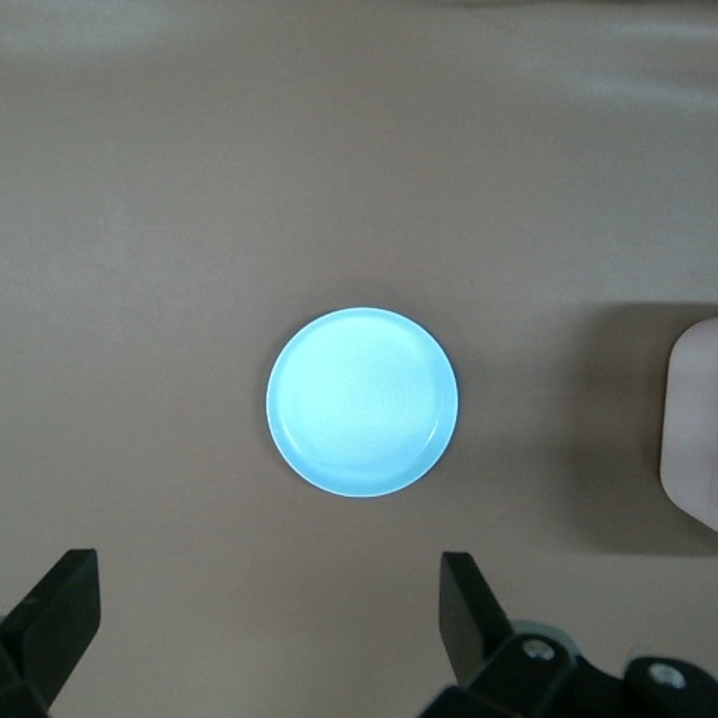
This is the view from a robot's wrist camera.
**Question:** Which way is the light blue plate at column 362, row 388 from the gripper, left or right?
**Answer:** right

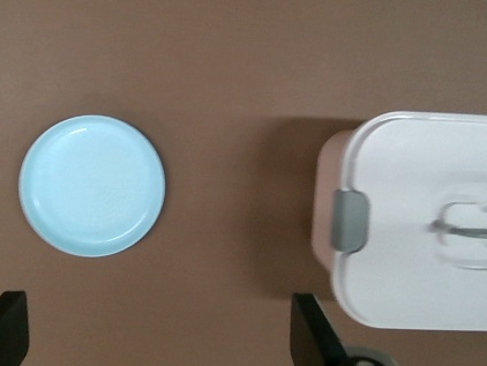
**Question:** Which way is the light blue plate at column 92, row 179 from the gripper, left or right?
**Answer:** left

